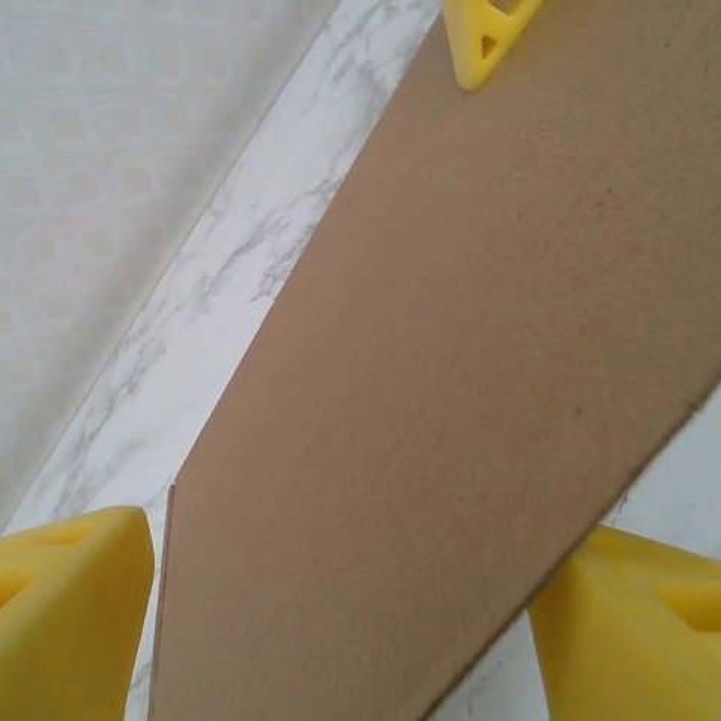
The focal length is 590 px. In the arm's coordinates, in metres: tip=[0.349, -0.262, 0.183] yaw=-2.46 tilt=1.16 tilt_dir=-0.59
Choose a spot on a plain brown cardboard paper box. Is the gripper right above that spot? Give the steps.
Plain brown cardboard paper box: pixel (457, 461)
Spot straight below the gripper: (600, 640)
Offset right in the picture: about 0.019 m (as if seen from straight overhead; perspective puts the point's pixel left of the landing spot)
Offset up in the picture: about 0.012 m
Picture right, in the arm's axes = (cos(yaw), sin(yaw)) = (cos(-2.46), sin(-2.46)) = (-0.777, -0.630)
Picture up, in the arm's axes = (-sin(yaw), cos(yaw)) = (0.630, -0.777)
Move = offset right * picture right + offset up * picture up = 0.019 * (-0.777, -0.630) + 0.012 * (0.630, -0.777) = (-0.007, -0.021) m
New position = tip + move = (0.349, -0.262) + (-0.007, -0.021) = (0.342, -0.283) m
Length of the move = sqrt((-0.007)^2 + (-0.021)^2) = 0.022 m
Lined up (within 0.02 m)? 0.022 >= 0.02, so no
